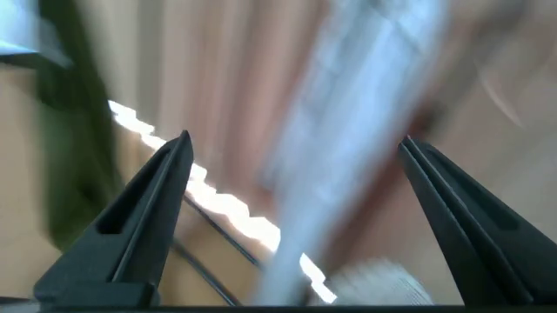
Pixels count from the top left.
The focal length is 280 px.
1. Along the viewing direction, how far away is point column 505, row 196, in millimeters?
Roughly 677 mm from the viewpoint.
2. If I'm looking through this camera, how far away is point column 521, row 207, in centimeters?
I'd estimate 67.3 cm.
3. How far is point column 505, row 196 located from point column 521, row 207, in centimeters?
Approximately 4.6 cm.
